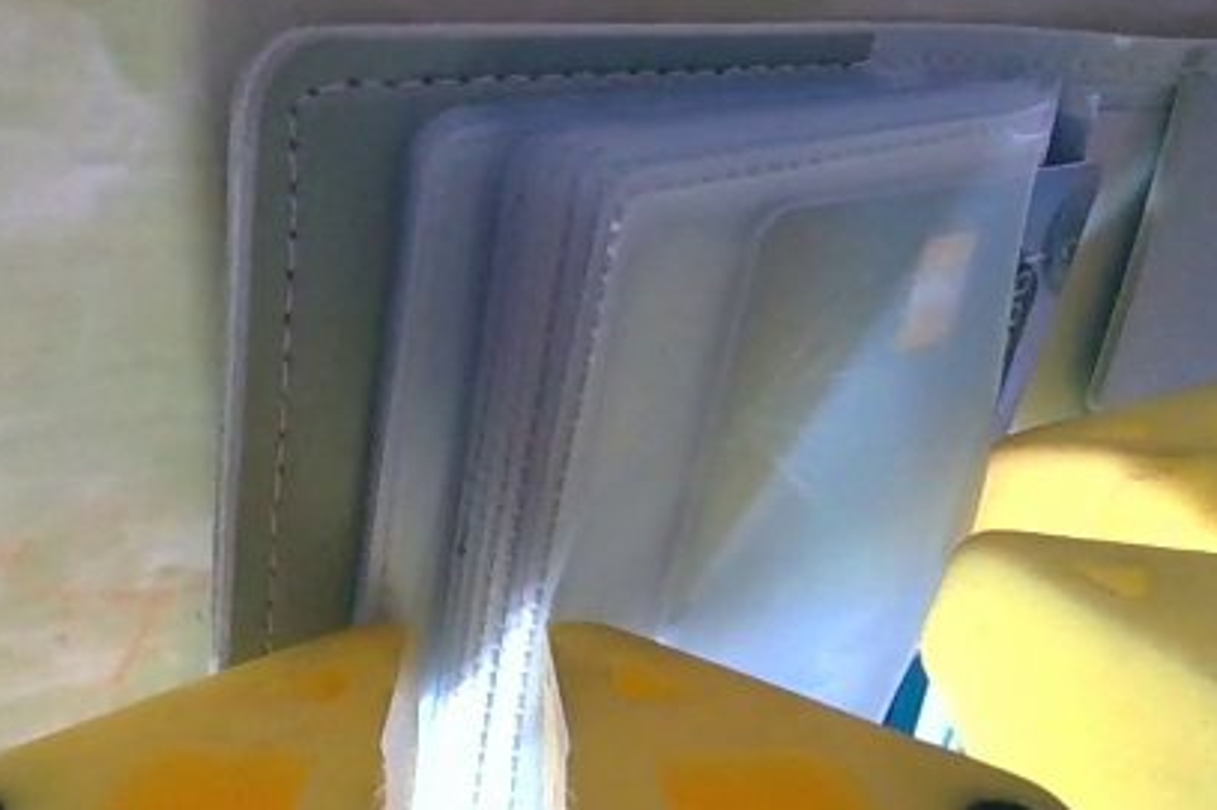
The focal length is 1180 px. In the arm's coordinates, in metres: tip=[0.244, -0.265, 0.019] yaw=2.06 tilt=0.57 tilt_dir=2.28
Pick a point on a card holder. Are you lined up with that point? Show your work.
Card holder: at (294, 330)
Going straight down, the gripper lands at: (476, 608)
Error right in the image ≈ -0.012 m
Error up in the image ≈ 0.026 m
Image right, in the arm's axes = (cos(yaw), sin(yaw)) = (cos(2.06), sin(2.06)) = (-0.470, 0.883)
Image up, in the arm's axes = (-sin(yaw), cos(yaw)) = (-0.883, -0.470)
Move = error right × image right + error up × image up = -0.012 × (-0.470, 0.883) + 0.026 × (-0.883, -0.470) = (-0.017, -0.023) m
Target = tip + move = (0.244, -0.265) + (-0.017, -0.023) = (0.227, -0.288) m
Length of the move = √((-0.017)² + (-0.023)²) = 0.029 m
Lined up (within 0.02 m)? 0.029 ≥ 0.02, so no
